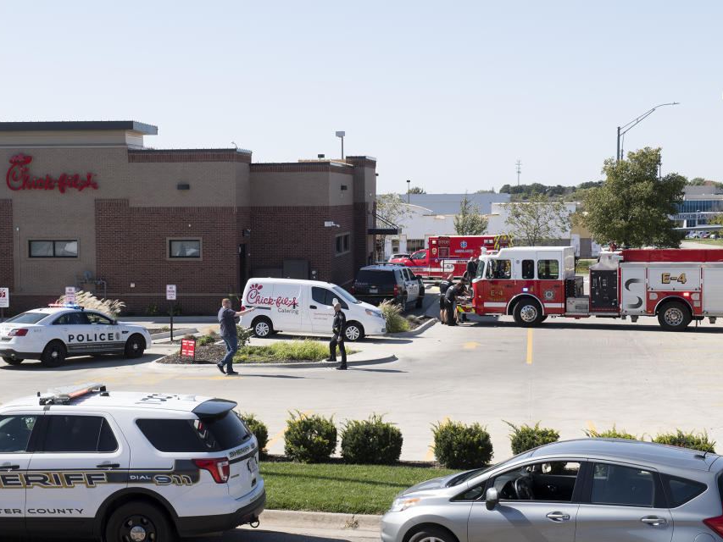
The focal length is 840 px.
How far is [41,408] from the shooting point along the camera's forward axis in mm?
8524

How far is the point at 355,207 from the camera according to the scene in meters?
45.4

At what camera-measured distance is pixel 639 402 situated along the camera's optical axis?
55.8 feet

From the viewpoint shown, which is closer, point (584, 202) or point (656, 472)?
point (656, 472)

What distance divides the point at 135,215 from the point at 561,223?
4824cm

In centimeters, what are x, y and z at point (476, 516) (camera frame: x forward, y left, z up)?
(756, -103, -219)

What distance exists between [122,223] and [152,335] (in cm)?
764

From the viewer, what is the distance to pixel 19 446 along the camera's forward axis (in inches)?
333

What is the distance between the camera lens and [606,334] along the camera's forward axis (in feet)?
92.8

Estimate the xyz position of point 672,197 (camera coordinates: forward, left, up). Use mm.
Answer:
(45429, -16618, 3918)

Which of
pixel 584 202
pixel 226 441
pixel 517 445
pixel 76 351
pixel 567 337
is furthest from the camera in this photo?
pixel 584 202

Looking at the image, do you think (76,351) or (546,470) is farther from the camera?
(76,351)

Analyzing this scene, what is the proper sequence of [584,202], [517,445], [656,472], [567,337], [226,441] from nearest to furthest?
[656,472] → [226,441] → [517,445] → [567,337] → [584,202]

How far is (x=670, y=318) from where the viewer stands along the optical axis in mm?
28726

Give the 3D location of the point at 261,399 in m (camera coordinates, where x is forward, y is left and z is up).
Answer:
(17.52, 2.08, -2.67)

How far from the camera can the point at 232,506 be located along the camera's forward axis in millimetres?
8235

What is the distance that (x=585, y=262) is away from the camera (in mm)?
69184

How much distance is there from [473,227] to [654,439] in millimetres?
61829

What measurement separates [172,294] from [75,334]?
4.81m

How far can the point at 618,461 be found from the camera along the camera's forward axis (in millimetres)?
7267

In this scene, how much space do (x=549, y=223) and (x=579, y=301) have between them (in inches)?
1827

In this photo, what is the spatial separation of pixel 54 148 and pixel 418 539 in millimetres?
30543

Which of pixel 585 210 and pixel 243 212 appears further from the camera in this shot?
pixel 585 210
